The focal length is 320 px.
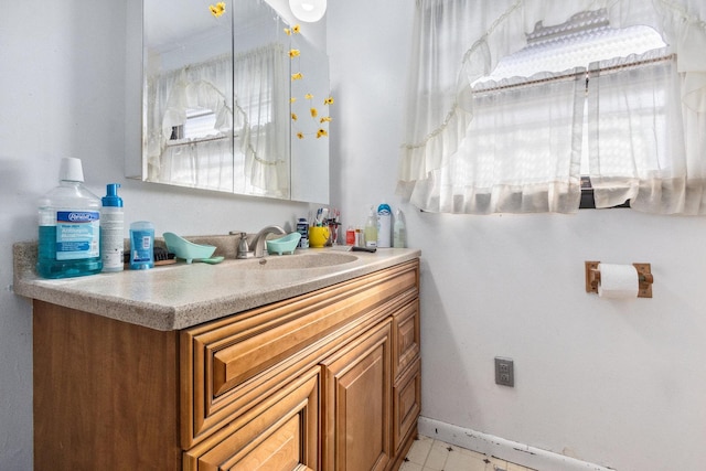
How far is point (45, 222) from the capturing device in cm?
69

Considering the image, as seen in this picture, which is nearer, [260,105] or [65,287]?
[65,287]

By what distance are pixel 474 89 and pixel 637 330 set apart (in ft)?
3.60

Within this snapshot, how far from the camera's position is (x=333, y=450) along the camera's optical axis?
2.59ft

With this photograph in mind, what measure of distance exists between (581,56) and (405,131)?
2.25 ft

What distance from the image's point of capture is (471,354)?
4.66 feet

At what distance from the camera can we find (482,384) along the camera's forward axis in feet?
4.60

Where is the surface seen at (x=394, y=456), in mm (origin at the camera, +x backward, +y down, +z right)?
(-1182, 808, 152)

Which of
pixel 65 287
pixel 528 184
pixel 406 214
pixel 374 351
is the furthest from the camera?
pixel 406 214

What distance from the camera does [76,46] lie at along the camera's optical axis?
78cm

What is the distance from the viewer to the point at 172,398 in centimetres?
46

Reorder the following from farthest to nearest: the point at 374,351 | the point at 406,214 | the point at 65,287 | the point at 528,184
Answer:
1. the point at 406,214
2. the point at 528,184
3. the point at 374,351
4. the point at 65,287

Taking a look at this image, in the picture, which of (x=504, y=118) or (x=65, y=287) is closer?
(x=65, y=287)

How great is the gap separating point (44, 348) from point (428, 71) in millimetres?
1528

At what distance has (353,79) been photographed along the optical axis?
5.52 ft

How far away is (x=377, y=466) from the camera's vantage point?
3.48ft

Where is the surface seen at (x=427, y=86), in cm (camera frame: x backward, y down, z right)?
(-139, -64, 32)

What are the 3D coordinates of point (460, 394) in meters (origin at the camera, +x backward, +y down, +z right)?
(-1.44, 0.71, 0.48)

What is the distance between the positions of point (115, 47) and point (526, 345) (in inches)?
67.4

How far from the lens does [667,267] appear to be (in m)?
1.12

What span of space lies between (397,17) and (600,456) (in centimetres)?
206

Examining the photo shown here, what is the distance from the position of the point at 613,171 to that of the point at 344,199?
1117mm

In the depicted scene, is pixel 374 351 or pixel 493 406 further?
pixel 493 406
